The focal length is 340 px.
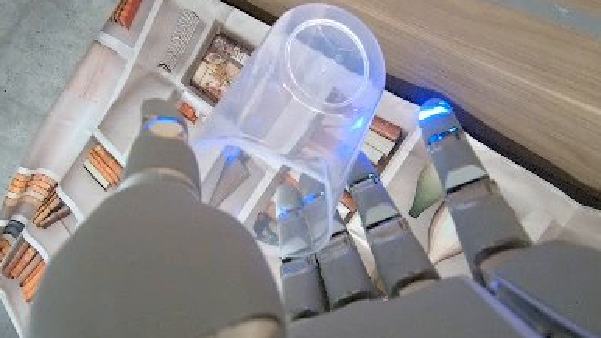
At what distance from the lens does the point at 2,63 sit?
814mm

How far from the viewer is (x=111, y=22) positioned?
0.887 meters

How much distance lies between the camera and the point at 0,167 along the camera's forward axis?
90.1cm

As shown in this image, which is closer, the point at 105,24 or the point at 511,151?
the point at 511,151

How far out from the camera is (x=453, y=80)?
483mm

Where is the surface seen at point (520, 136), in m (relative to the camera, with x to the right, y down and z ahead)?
(0.280, -0.034, 0.485)

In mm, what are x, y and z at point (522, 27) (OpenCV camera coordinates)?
(192, -111, 343)

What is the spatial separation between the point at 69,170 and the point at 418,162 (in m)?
0.788

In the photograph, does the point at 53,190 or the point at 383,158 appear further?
the point at 53,190

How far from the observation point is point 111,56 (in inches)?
33.67

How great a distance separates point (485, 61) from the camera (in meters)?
0.413

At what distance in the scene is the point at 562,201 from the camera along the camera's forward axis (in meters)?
0.462

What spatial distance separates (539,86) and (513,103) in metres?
0.053

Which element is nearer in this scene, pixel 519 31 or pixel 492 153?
pixel 519 31

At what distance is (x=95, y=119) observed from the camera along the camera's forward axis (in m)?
0.828

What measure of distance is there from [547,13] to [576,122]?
0.137 metres

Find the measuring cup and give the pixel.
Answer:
(299, 97)

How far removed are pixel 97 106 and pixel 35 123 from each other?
26.3 centimetres
